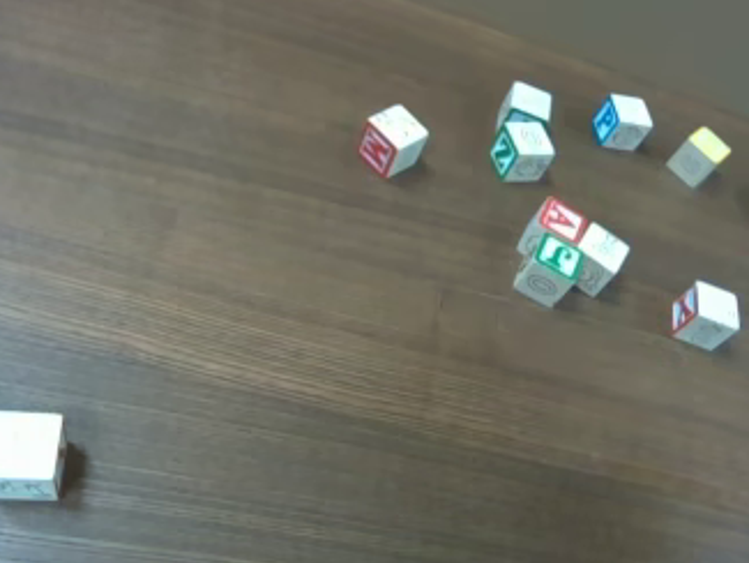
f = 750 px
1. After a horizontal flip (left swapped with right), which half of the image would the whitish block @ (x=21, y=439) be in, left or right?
Right
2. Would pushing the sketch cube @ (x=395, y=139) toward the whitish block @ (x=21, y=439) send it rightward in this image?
No
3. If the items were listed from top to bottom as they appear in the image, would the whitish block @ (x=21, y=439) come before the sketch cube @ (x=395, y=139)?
No
